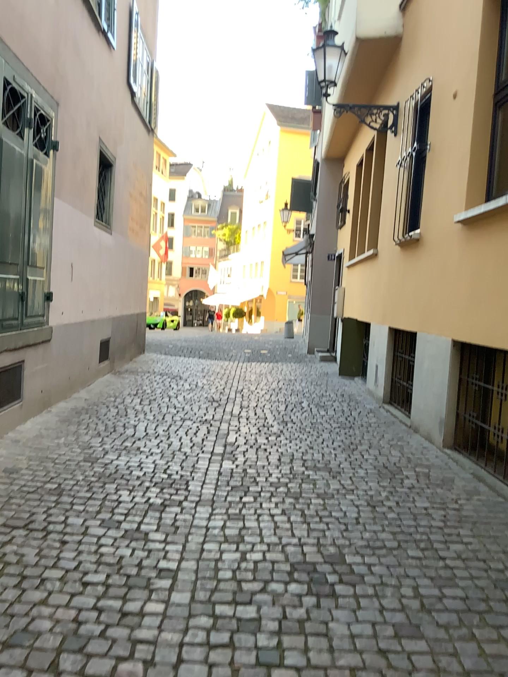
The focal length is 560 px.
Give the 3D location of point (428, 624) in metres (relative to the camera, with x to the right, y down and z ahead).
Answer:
(0.71, 1.18, 2.26)

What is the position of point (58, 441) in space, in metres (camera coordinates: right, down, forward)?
(-1.55, 0.88, 4.45)

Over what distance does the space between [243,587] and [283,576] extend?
0.21 meters

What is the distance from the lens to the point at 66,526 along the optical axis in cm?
302

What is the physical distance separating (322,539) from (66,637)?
4.69 ft

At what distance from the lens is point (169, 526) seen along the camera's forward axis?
3.14 m

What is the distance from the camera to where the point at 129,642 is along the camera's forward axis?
6.80 feet

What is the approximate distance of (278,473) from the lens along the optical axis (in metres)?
4.10

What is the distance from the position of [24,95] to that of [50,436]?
2.80 meters

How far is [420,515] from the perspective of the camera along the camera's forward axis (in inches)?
133

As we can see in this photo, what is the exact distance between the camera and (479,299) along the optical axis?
15.0 feet

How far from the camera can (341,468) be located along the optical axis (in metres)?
4.25

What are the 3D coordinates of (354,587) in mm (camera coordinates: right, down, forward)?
(457, 1153, 2523)

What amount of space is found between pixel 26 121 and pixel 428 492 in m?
4.32

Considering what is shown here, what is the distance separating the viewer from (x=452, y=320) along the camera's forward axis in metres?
4.89

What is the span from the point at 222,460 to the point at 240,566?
1686mm

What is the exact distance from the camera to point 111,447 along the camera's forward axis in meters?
4.47
